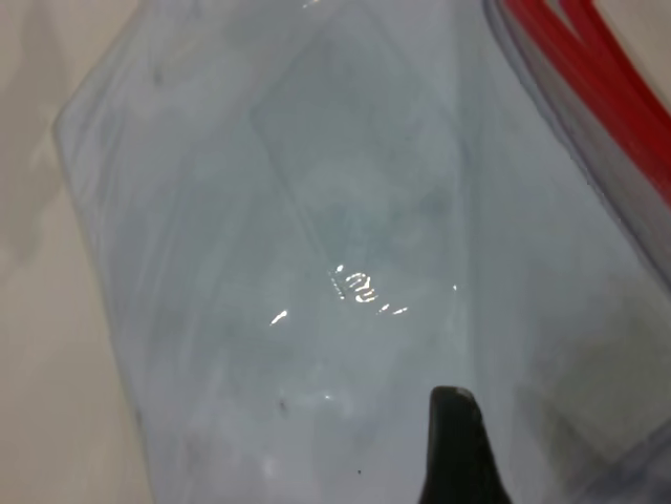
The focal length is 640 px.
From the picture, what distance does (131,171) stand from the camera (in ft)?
1.058

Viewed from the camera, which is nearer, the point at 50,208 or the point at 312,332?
the point at 312,332

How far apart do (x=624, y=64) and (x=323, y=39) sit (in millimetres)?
117

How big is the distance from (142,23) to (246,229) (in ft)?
0.490

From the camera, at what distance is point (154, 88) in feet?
1.056

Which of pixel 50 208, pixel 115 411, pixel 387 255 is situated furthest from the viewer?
pixel 50 208

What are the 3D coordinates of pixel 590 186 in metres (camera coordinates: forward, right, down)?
(0.180, 0.073, -0.020)

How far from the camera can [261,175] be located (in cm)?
26.3

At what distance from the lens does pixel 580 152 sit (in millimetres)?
183

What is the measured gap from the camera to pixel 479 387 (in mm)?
190

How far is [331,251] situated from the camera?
23.3cm

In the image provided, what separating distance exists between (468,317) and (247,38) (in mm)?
164

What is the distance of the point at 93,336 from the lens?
12.57 inches

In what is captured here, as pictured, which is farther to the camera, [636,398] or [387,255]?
[387,255]

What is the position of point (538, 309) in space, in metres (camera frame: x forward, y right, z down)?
(0.183, 0.059, 0.015)

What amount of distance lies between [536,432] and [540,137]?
0.085m

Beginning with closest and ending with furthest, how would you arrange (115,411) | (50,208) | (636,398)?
(636,398)
(115,411)
(50,208)

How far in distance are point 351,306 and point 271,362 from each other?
0.139 feet

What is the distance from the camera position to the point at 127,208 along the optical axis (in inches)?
12.59

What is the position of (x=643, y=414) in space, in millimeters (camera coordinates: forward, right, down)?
(162, 79, 40)

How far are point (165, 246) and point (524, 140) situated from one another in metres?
0.171

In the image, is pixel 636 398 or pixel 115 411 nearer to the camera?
pixel 636 398

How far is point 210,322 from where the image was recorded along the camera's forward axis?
0.878ft
